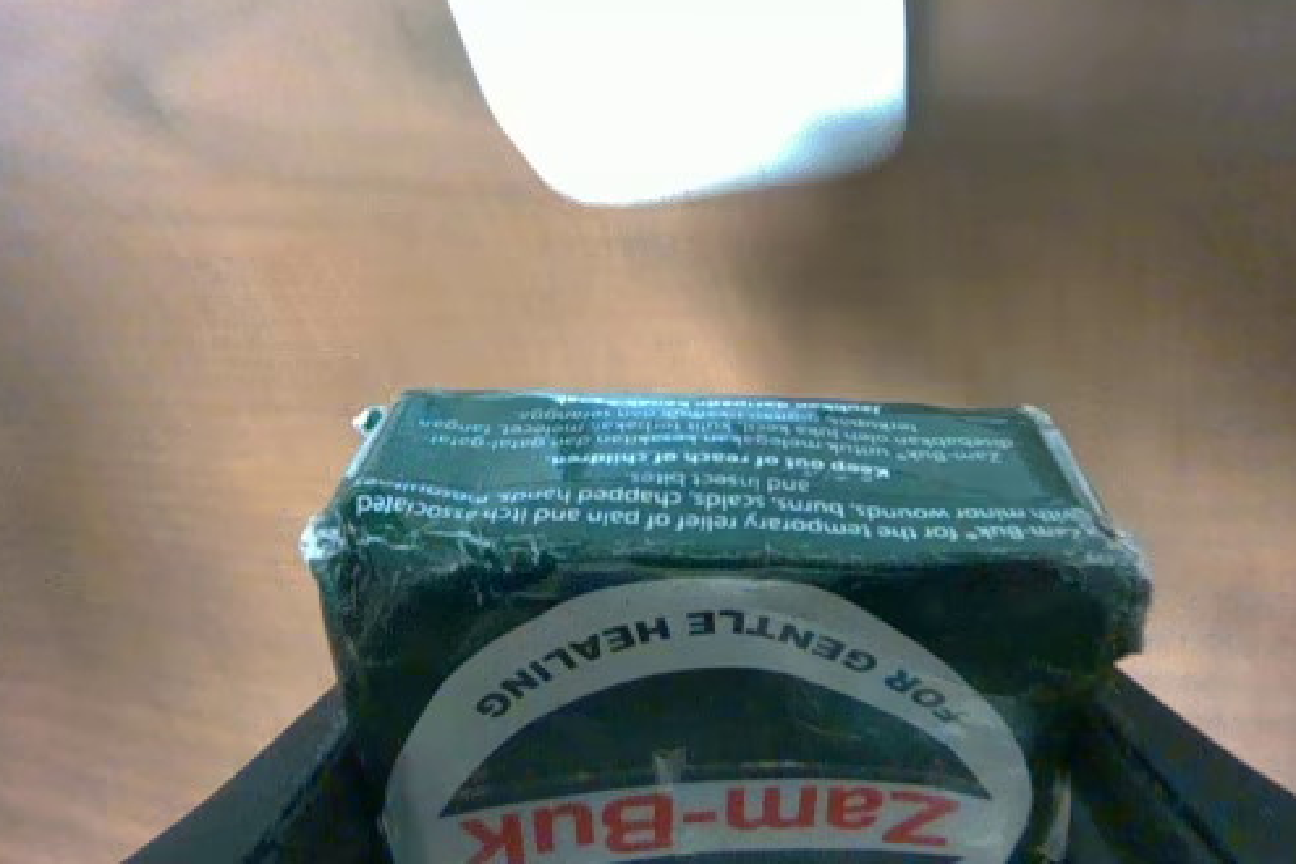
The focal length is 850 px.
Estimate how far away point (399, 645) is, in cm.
6.4
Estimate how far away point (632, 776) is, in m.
0.068
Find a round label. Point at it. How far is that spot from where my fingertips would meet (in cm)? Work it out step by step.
Where the fingertips would meet: pixel (684, 701), depth: about 9.5 cm
Round label: pixel (645, 666), depth: about 6.4 cm
Ahead = object depth - fingertip depth = 6.4 - 9.5 = -3.1 cm
Right of the fingertips: about -0.3 cm
Down from the fingertips: about -1.4 cm
Straight-line distance = sqrt(ahead^2 + right^2 + down^2) = sqrt((-3.1)^2 + (-0.3)^2 + (-1.4)^2) = 3.4 cm
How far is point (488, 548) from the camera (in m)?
0.062
